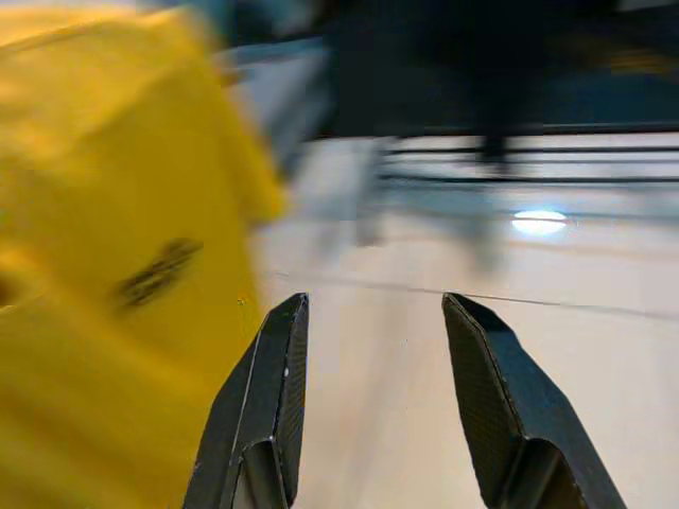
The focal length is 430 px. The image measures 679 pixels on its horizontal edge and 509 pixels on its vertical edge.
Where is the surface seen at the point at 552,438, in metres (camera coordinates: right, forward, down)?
(0.033, 0.066, 0.030)

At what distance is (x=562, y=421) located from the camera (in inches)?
2.72

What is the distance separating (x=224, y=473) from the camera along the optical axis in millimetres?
64

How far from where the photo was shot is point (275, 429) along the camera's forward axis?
0.223 ft

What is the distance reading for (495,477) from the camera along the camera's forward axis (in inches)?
2.92

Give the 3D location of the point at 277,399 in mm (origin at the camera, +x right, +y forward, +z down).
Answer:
(-10, 73, 26)

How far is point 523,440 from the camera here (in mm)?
66

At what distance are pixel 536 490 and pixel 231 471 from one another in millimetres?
50

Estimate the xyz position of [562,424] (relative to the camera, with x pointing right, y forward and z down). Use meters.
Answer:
(0.036, 0.069, 0.029)

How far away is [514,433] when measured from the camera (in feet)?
0.221

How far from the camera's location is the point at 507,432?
6.9 cm

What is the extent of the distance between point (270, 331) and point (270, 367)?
0.41 inches

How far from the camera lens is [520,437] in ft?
0.219

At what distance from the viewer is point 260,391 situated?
0.075 meters
